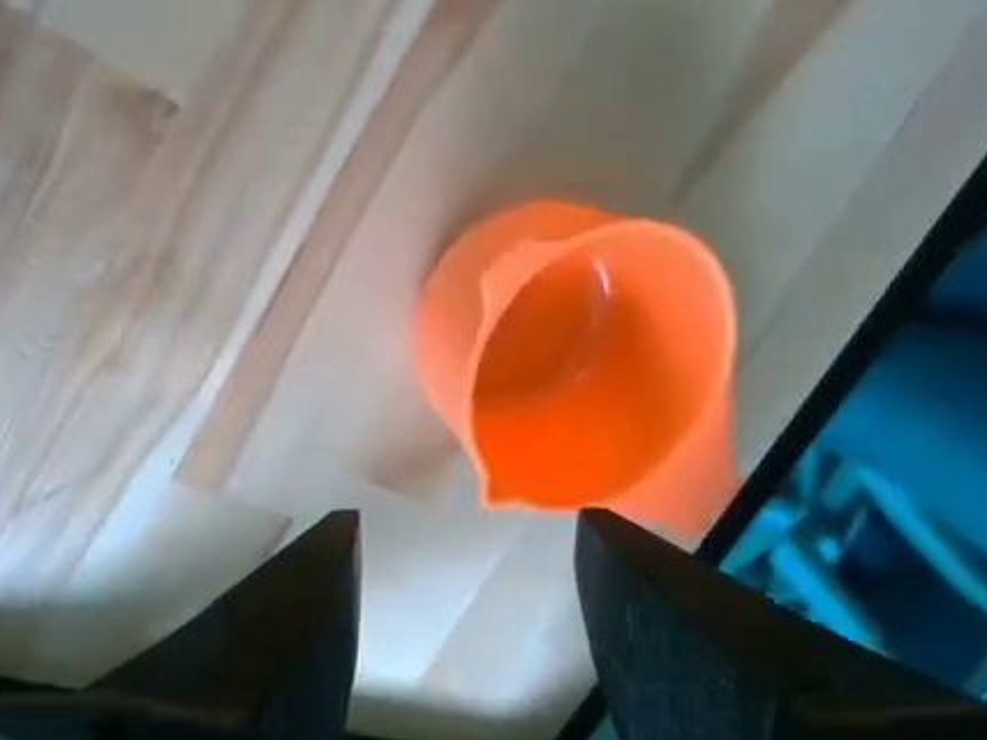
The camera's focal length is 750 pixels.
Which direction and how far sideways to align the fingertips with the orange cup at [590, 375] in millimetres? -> right: 50
